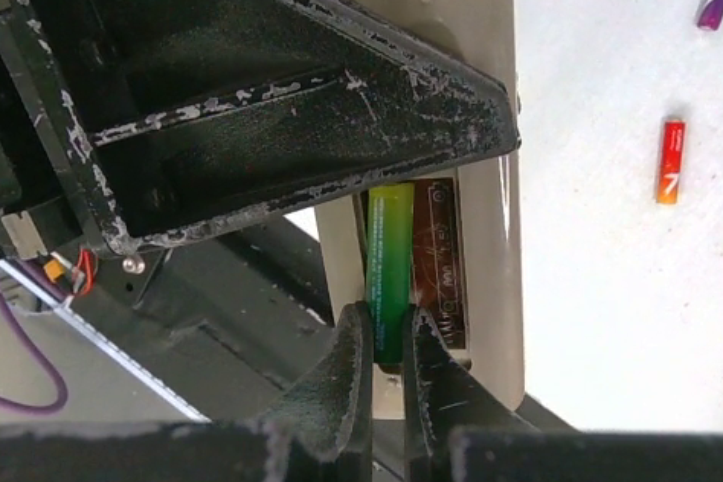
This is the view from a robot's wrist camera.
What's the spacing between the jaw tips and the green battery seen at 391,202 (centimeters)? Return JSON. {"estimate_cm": 3}
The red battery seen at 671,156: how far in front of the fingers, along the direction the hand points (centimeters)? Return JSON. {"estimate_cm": 15}
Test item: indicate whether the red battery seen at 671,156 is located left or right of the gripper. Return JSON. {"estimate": "right"}
